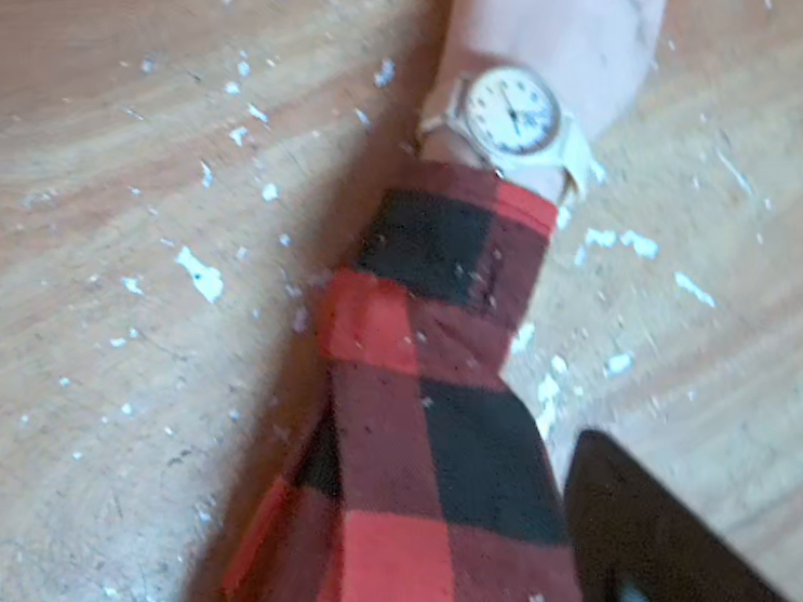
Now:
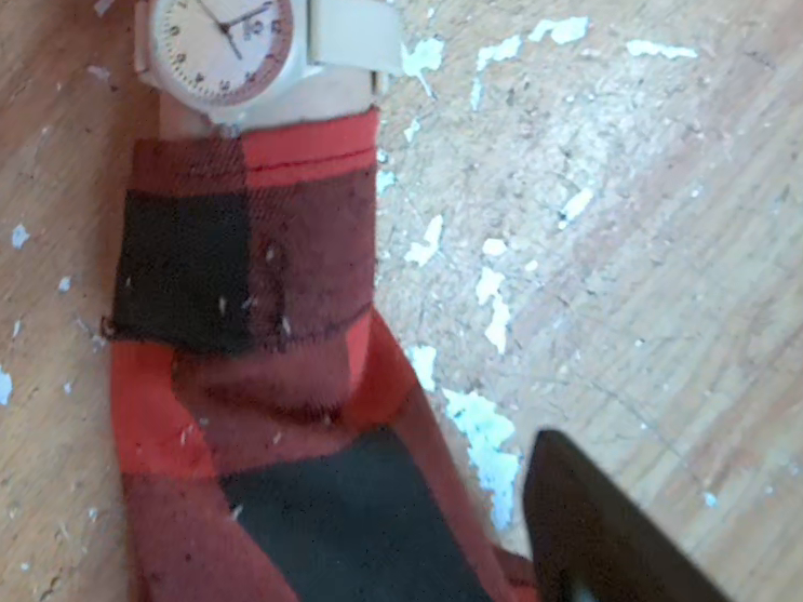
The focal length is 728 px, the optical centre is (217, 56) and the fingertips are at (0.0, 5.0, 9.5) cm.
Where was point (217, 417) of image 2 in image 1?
[431, 337]
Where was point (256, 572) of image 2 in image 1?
[416, 454]
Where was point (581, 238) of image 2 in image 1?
[614, 389]
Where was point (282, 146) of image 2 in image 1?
[519, 198]
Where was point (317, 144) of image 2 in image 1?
[536, 209]
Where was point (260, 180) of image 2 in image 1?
[501, 210]
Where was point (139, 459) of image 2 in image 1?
[356, 350]
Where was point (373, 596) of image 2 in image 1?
[497, 493]
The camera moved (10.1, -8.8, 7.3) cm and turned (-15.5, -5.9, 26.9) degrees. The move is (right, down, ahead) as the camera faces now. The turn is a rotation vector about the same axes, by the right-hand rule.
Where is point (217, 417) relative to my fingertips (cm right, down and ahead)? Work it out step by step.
Match in image 1: (431, 337)
Lens distortion: small
With the camera's turn undone = (431, 337) rotated by (15.5, 5.9, -26.9) degrees = (561, 0)
Disparity in y = 0 - 417 = -417 px
Pixels from centre = 0 - 56 = -56 px
Depth = (focal length · move down - pixels from centre · move ahead) / disparity = (728 · (-8.8) - (-56) · 7.3) / (-417) = (-6406.4 - (-408.8)) / (-417) = -5997.6 / (-417) = 14.4 cm
Right of the camera ≈ 0.0 cm
Down from the camera ≈ 6.7 cm
From the fingertips = (right, down, depth) - fingertips = (0.0, 6.7, 14.4) - (0.0, 5.0, 9.5) = (0.0, 1.7, 4.9) cm
Between the fingers? no
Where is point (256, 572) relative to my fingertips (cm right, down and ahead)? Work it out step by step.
Match in image 1: (416, 454)
Lens distortion: small
With the camera's turn undone = (416, 454) rotated by (15.5, 5.9, -26.9) degrees = (587, 105)
Disparity in y = 105 - 572 = -467 px
Pixels from centre = 105 - 56 = 49 px
Depth = (focal length · move down - pixels from centre · move ahead) / disparity = (728 · (-8.8) - 49 · 7.3) / (-467) = (-6406.4 - 357.7) / (-467) = -6764.1 / (-467) = 14.5 cm
Right of the camera ≈ 0.8 cm
Down from the camera ≈ 9.7 cm
From the fingertips = (right, down, depth) - fingertips = (0.8, 9.7, 14.5) - (0.0, 5.0, 9.5) = (0.8, 4.7, 5.0) cm
Between the fingers? no
